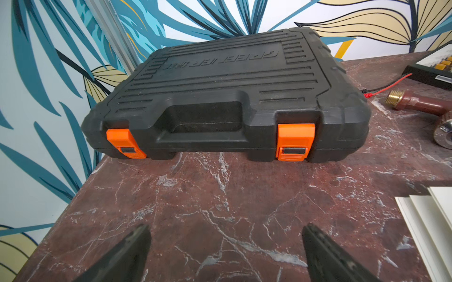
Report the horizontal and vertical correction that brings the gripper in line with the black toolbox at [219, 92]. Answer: Left: 0.7 centimeters; up: 4.6 centimeters
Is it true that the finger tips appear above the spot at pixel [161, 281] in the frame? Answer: Yes
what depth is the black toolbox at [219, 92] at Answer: About 20.8 centimeters
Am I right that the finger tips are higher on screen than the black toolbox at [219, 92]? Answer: No
